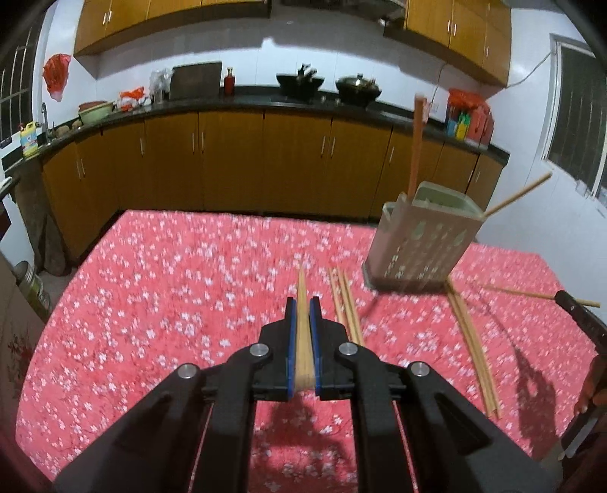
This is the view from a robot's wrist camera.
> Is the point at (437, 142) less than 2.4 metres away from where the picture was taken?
yes
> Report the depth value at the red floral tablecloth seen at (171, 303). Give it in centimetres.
24.9 centimetres
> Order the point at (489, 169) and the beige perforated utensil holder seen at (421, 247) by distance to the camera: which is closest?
the beige perforated utensil holder seen at (421, 247)
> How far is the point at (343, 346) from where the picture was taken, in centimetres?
7.9 centimetres
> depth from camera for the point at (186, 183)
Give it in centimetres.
132.8 centimetres
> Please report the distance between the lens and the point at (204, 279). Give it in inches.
11.4 inches
